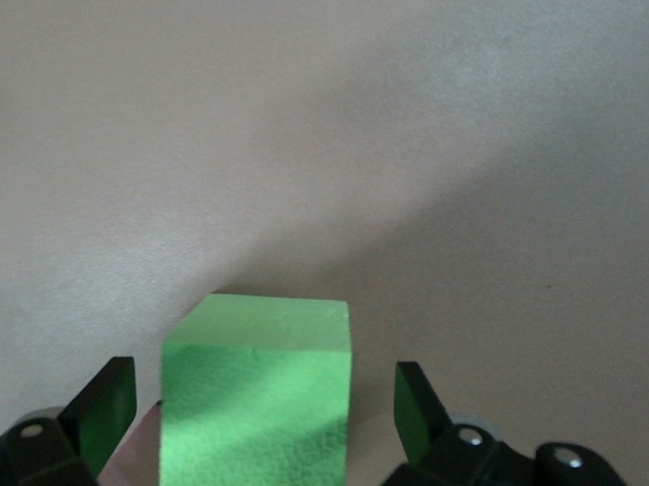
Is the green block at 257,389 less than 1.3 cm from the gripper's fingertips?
No
